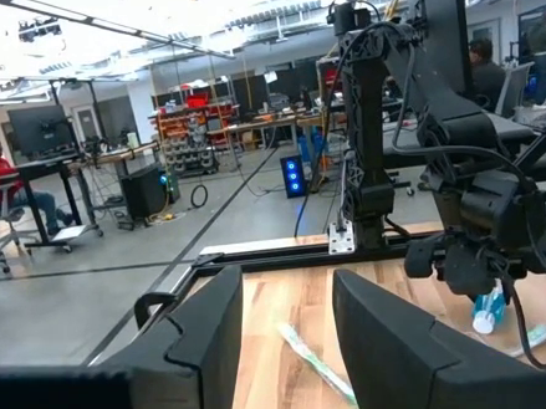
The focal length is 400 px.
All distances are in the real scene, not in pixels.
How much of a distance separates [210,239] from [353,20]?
8.078 feet

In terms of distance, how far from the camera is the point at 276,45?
15.993 ft

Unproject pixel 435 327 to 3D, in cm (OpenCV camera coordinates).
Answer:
(2.9, 2.2, 7.2)

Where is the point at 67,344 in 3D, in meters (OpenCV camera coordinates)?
(-1.034, 0.708, 1.944)

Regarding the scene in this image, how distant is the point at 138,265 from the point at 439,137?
101.05 inches

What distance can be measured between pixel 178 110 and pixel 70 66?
1.330 m

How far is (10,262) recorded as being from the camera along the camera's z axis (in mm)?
3086

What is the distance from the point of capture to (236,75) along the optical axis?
4.850m

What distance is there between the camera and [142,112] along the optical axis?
481.9cm

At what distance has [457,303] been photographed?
0.496 metres

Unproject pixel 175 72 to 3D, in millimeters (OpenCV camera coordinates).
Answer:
(-1170, -1578, 4796)

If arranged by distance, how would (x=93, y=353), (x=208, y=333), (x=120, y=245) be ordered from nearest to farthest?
(x=208, y=333), (x=93, y=353), (x=120, y=245)

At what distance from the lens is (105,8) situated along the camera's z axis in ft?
13.177

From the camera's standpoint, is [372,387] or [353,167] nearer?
[372,387]

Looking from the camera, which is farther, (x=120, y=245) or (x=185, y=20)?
(x=185, y=20)

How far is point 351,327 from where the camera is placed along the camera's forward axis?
3.54 inches

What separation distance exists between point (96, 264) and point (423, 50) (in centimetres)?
283.1

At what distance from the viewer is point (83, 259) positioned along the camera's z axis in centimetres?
294.6

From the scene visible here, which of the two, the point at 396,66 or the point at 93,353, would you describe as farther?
the point at 93,353

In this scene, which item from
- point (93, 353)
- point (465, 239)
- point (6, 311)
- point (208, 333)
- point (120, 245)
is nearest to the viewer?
point (208, 333)

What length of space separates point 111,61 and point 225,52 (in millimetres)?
1334

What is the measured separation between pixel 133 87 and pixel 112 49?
47.1 centimetres

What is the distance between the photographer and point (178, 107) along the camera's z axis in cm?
457.7
